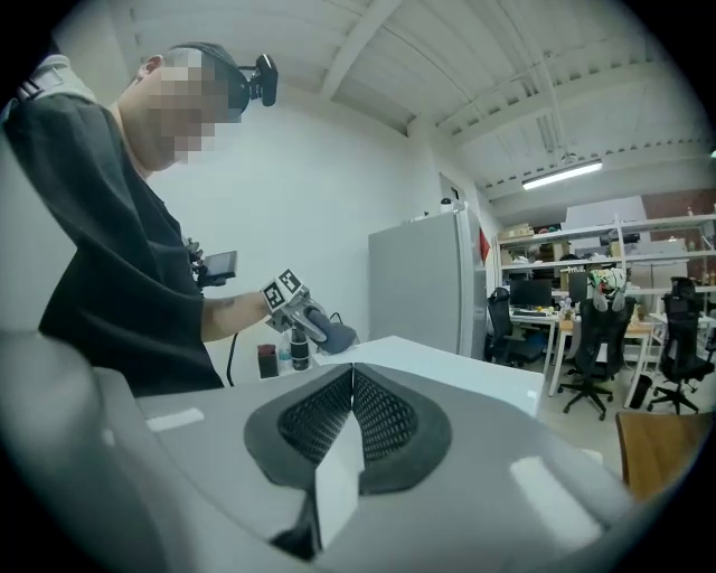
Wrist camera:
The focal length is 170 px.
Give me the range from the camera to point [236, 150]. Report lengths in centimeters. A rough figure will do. 67 centimeters.
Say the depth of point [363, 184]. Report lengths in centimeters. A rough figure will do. 108 centimeters.
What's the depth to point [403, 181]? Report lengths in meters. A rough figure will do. 1.29 meters.
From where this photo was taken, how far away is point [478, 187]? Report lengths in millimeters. 2256 millimeters.
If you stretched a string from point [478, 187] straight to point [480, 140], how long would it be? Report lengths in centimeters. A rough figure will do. 121 centimeters.
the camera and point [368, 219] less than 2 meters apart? Yes.
